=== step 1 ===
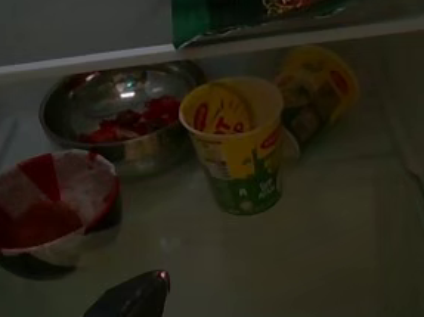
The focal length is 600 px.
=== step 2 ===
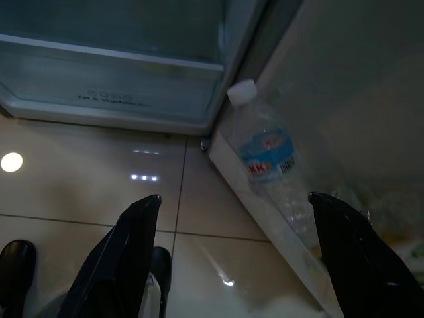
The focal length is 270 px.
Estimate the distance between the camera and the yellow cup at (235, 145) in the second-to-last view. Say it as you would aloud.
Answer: Forty-seven centimetres
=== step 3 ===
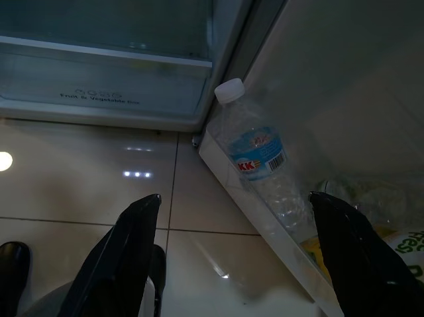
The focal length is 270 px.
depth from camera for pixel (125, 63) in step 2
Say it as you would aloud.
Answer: Forty-eight centimetres
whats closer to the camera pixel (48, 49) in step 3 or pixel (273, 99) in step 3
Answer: Pixel (273, 99) in step 3
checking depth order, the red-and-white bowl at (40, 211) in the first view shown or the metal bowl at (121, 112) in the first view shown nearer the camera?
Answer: The red-and-white bowl
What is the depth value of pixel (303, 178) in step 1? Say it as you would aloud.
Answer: Fifty-six centimetres
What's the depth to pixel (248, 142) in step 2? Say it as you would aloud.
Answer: Thirty centimetres
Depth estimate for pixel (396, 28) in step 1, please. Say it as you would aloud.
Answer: Thirty-three centimetres
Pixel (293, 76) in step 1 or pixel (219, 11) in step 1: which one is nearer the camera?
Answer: Pixel (219, 11) in step 1
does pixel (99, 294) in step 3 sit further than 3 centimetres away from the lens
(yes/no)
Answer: Yes
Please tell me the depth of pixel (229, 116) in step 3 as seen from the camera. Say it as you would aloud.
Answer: Thirty-one centimetres
